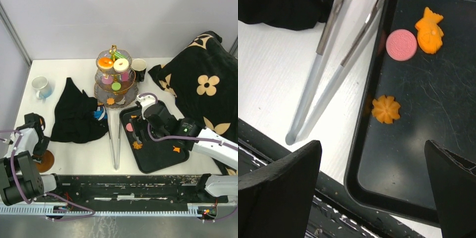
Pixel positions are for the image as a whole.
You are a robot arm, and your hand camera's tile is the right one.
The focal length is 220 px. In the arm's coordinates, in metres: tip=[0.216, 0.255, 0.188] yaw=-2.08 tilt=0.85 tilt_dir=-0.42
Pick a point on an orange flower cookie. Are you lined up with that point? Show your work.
Orange flower cookie: pixel (386, 109)
Where the gripper would land if lowered vertically: (386, 125)
Gap right in the image ≈ 0.000 m
Gap up in the image ≈ 0.025 m
Image right, in the arm's axes = (cos(yaw), sin(yaw)) = (cos(-2.08), sin(-2.08)) = (-0.487, -0.873)
Image up, in the arm's axes = (-sin(yaw), cos(yaw)) = (0.873, -0.487)
Move = gap right × image right + gap up × image up = 0.000 × (-0.487, -0.873) + 0.025 × (0.873, -0.487) = (0.022, -0.012) m
Goal = tip + move = (0.216, 0.255) + (0.022, -0.012) = (0.238, 0.243) m
Distance to move = √(0.022² + (-0.012)²) = 0.025 m
Lined up (within 0.02 m)? 0.025 ≥ 0.02, so no
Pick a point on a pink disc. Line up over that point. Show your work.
Pink disc: pixel (401, 44)
Where the gripper would land if lowered vertically: (386, 125)
Gap right in the image ≈ 0.023 m
Gap up in the image ≈ 0.118 m
Image right, in the arm's axes = (cos(yaw), sin(yaw)) = (cos(-2.08), sin(-2.08)) = (-0.487, -0.873)
Image up, in the arm's axes = (-sin(yaw), cos(yaw)) = (0.873, -0.487)
Move = gap right × image right + gap up × image up = 0.023 × (-0.487, -0.873) + 0.118 × (0.873, -0.487) = (0.092, -0.078) m
Goal = tip + move = (0.216, 0.255) + (0.092, -0.078) = (0.308, 0.177) m
Distance to move = √(0.092² + (-0.078)²) = 0.121 m
Lined up already (within 0.02 m)? 0.121 ≥ 0.02, so no
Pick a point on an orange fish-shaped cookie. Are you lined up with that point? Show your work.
Orange fish-shaped cookie: pixel (429, 30)
Where the gripper would land if lowered vertically: (386, 125)
Gap right in the image ≈ 0.061 m
Gap up in the image ≈ 0.134 m
Image right, in the arm's axes = (cos(yaw), sin(yaw)) = (cos(-2.08), sin(-2.08)) = (-0.487, -0.873)
Image up, in the arm's axes = (-sin(yaw), cos(yaw)) = (0.873, -0.487)
Move = gap right × image right + gap up × image up = 0.061 × (-0.487, -0.873) + 0.134 × (0.873, -0.487) = (0.087, -0.119) m
Goal = tip + move = (0.216, 0.255) + (0.087, -0.119) = (0.303, 0.136) m
Distance to move = √(0.087² + (-0.119)²) = 0.147 m
Lined up (within 0.02 m)? 0.147 ≥ 0.02, so no
